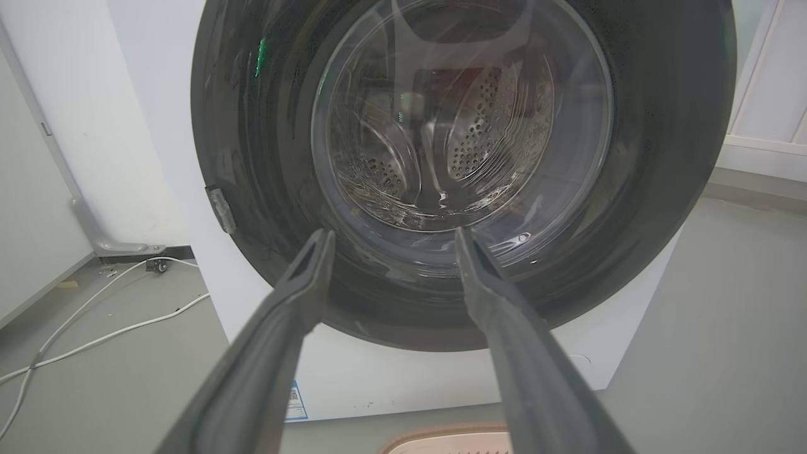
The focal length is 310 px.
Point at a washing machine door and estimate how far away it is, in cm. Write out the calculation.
Location: (264, 157)
Opposite edges: (202, 176), (709, 176)
Size in pixels = 709 - 202 = 507 px
Actual size ≈ 48.9 cm
Depth = focal length × actual size / size in pixels = 310 × 48.9 / 507 = 29.9 cm
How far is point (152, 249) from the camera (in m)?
0.972
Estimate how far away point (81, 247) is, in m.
0.913
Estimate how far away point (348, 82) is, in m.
0.303
